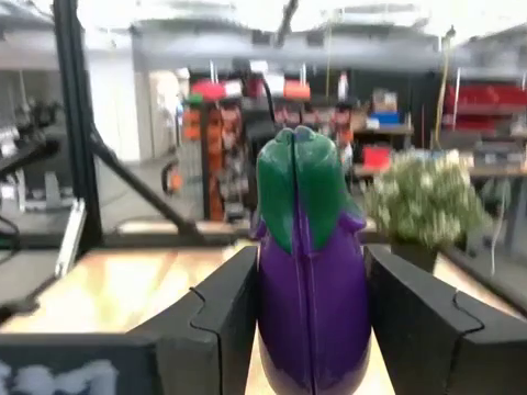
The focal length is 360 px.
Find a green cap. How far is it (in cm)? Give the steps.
Pixel: (321, 189)
Edge pixels: (279, 133), (324, 246)
Size in the image = √((324 − 279)² + (246 − 133)²) = 122 px
Real size ≈ 3.0 cm
Distance from the camera = focal length × real size / size in the image = 360 × 3.0 / 122 = 8.9 cm
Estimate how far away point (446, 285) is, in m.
0.076
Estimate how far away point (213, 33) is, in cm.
415.0
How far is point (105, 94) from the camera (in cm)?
445.4
